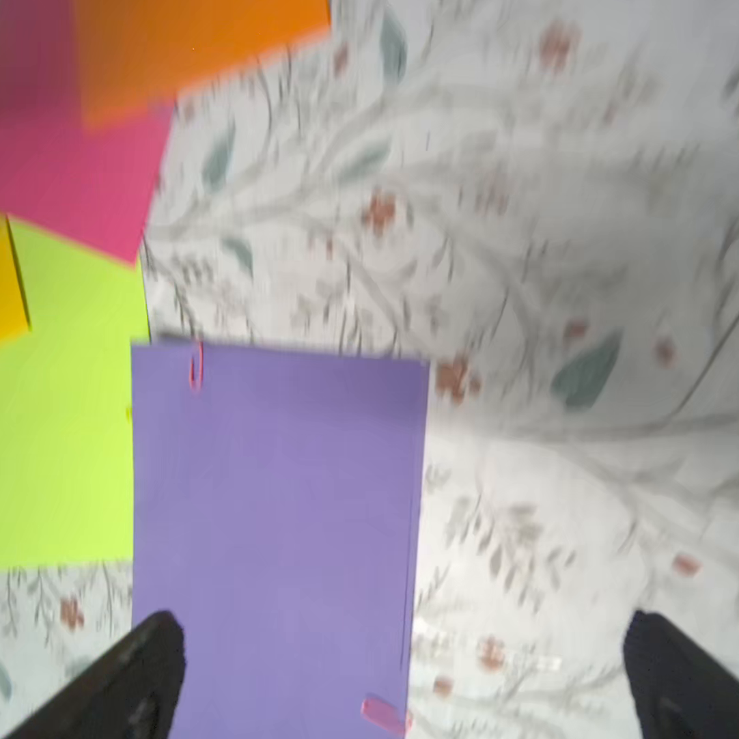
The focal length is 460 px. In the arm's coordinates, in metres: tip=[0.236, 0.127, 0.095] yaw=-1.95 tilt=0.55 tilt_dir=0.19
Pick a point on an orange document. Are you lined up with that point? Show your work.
Orange document: pixel (164, 31)
Going straight down, the gripper lands at: (487, 512)
Offset right in the image ≈ -0.165 m
Offset up in the image ≈ 0.215 m
Image right, in the arm's axes = (cos(yaw), sin(yaw)) = (cos(-1.95), sin(-1.95)) = (-0.370, -0.929)
Image up, in the arm's axes = (-sin(yaw), cos(yaw)) = (0.929, -0.370)
Move = offset right × image right + offset up × image up = -0.165 × (-0.370, -0.929) + 0.215 × (0.929, -0.370) = (0.261, 0.074) m
Goal = tip + move = (0.236, 0.127) + (0.261, 0.074) = (0.497, 0.201) m
Length of the move = √(0.261² + 0.074²) = 0.271 m
Lined up (within 0.02 m)? 0.271 ≥ 0.02, so no
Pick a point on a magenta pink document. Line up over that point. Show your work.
Magenta pink document: pixel (69, 179)
Going straight down, the gripper lands at: (487, 512)
Offset right in the image ≈ -0.231 m
Offset up in the image ≈ 0.152 m
Image right, in the arm's axes = (cos(yaw), sin(yaw)) = (cos(-1.95), sin(-1.95)) = (-0.370, -0.929)
Image up, in the arm's axes = (-sin(yaw), cos(yaw)) = (0.929, -0.370)
Move = offset right × image right + offset up × image up = -0.231 × (-0.370, -0.929) + 0.152 × (0.929, -0.370) = (0.227, 0.158) m
Goal = tip + move = (0.236, 0.127) + (0.227, 0.158) = (0.463, 0.285) m
Length of the move = √(0.227² + 0.158²) = 0.277 m
Lined up to begin with (within 0.02 m)? 0.277 ≥ 0.02, so no
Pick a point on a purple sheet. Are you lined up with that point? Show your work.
Purple sheet: pixel (278, 461)
Going straight down, the gripper lands at: (487, 512)
Offset right in the image ≈ -0.097 m
Offset up in the image ≈ 0.014 m
Image right, in the arm's axes = (cos(yaw), sin(yaw)) = (cos(-1.95), sin(-1.95)) = (-0.370, -0.929)
Image up, in the arm's axes = (-sin(yaw), cos(yaw)) = (0.929, -0.370)
Move = offset right × image right + offset up × image up = -0.097 × (-0.370, -0.929) + 0.014 × (0.929, -0.370) = (0.049, 0.085) m
Goal = tip + move = (0.236, 0.127) + (0.049, 0.085) = (0.285, 0.212) m
Length of the move = √(0.049² + 0.085²) = 0.098 m
Lined up (within 0.02 m)? 0.098 ≥ 0.02, so no
